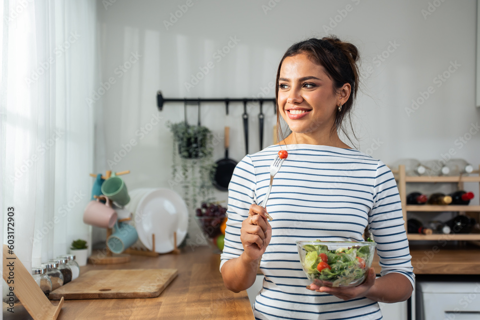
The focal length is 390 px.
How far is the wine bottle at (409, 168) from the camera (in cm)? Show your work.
Edges: (389, 167), (424, 167)
Physical span ≈ 17.3 cm
Span in the image = 424 - 389 = 35 px
Depth = focal length × physical span / span in the image = 390 × 17.3 / 35 = 192.8 cm
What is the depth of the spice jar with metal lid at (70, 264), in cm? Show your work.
Edges: (66, 254), (78, 276)
Physical span ≈ 7.6 cm
Span in the image = √((78 - 66)² + (276 - 254)²) = 25 px
Depth = focal length × physical span / span in the image = 390 × 7.6 / 25 = 118.6 cm
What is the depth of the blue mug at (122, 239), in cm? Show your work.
Edges: (129, 224), (114, 253)
Physical span ≈ 13.1 cm
Span in the image = √((129 - 114)² + (253 - 224)²) = 33 px
Depth = focal length × physical span / span in the image = 390 × 13.1 / 33 = 154.8 cm
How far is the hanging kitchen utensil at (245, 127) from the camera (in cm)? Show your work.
Edges: (245, 100), (245, 154)
Physical span ≈ 26.6 cm
Span in the image = 154 - 100 = 54 px
Depth = focal length × physical span / span in the image = 390 × 26.6 / 54 = 192.1 cm
